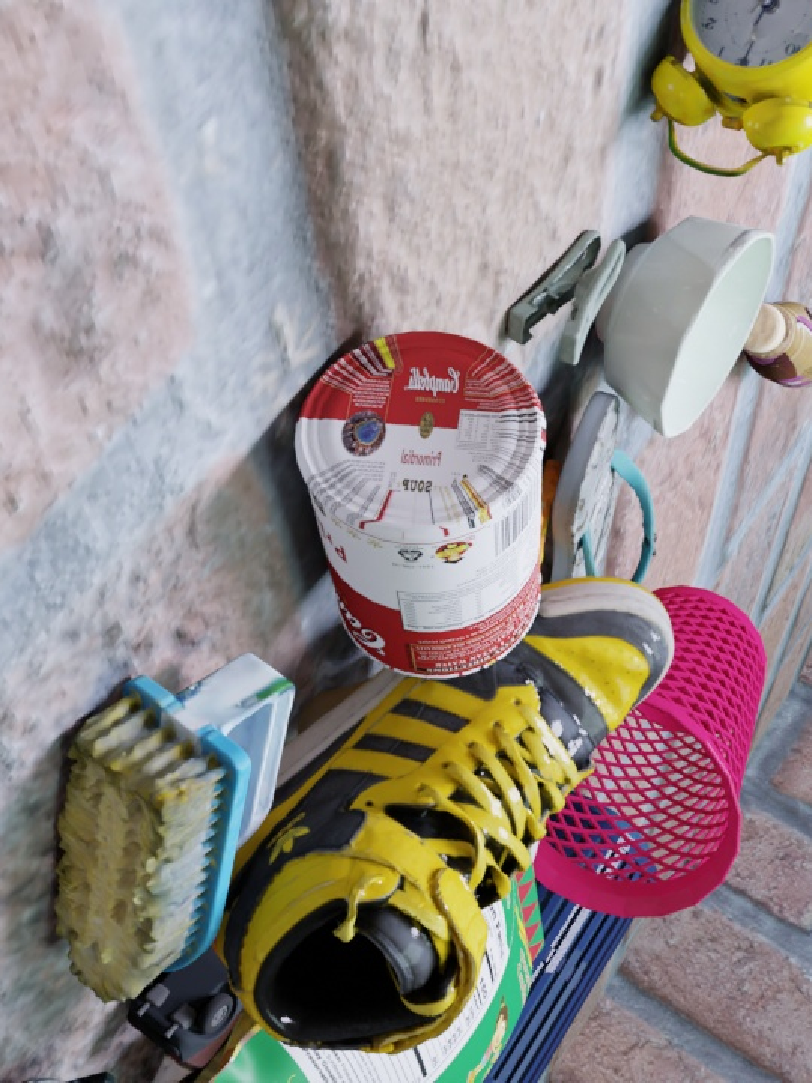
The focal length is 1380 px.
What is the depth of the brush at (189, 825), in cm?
51.0
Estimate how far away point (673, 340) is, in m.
0.691
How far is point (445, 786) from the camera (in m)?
0.518
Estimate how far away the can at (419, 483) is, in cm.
52.6
